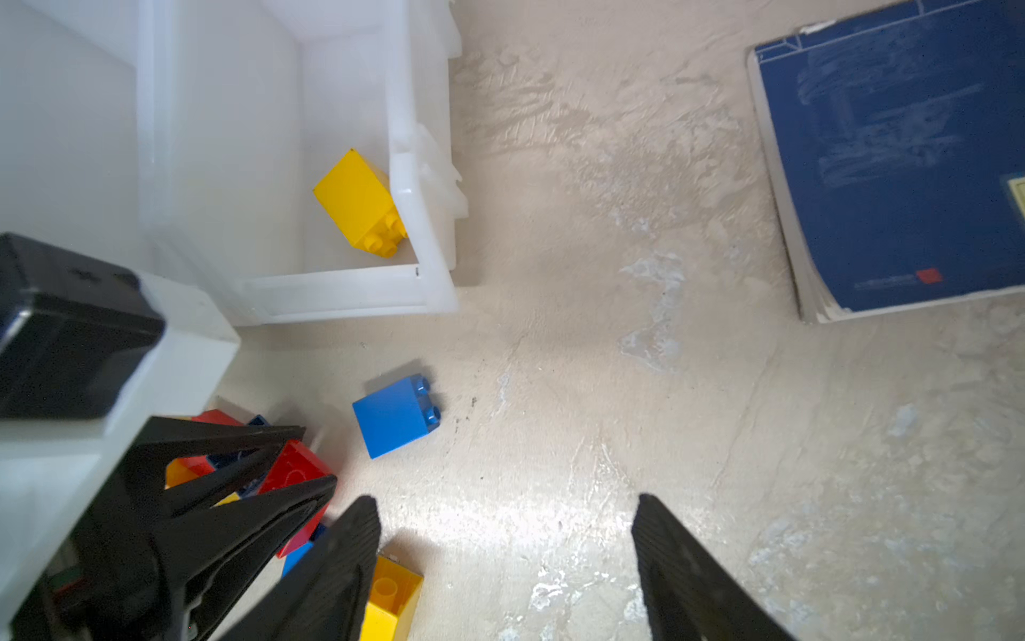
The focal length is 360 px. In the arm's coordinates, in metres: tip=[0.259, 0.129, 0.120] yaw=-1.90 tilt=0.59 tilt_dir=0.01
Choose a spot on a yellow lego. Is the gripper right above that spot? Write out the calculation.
Yellow lego: at (354, 194)
Where the gripper would land: (546, 430)
Offset right in the picture ≈ -0.094 m
Offset up in the picture ≈ 0.116 m
Picture right, in the arm's axes = (cos(yaw), sin(yaw)) = (cos(-1.90), sin(-1.90)) = (-0.323, -0.946)
Picture up, in the arm's axes = (-sin(yaw), cos(yaw)) = (0.946, -0.323)
Move = offset right · picture right + offset up · picture up = -0.094 · (-0.323, -0.946) + 0.116 · (0.946, -0.323) = (0.140, 0.051) m
Goal = tip + move = (0.259, 0.129) + (0.140, 0.051) = (0.399, 0.180) m
Length of the move = √(0.140² + 0.051²) = 0.149 m
Lined up (within 0.02 m)? 0.149 ≥ 0.02, so no
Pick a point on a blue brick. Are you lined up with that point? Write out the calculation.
Blue brick: at (396, 415)
Where the gripper would land: (546, 430)
Offset right in the picture ≈ -0.081 m
Offset up in the picture ≈ 0.007 m
Picture right, in the arm's axes = (cos(yaw), sin(yaw)) = (cos(-1.90), sin(-1.90)) = (-0.323, -0.946)
Picture up, in the arm's axes = (-sin(yaw), cos(yaw)) = (0.946, -0.323)
Move = offset right · picture right + offset up · picture up = -0.081 · (-0.323, -0.946) + 0.007 · (0.946, -0.323) = (0.033, 0.074) m
Goal = tip + move = (0.259, 0.129) + (0.033, 0.074) = (0.292, 0.203) m
Length of the move = √(0.033² + 0.074²) = 0.081 m
Lined up (within 0.02 m)? 0.081 ≥ 0.02, so no
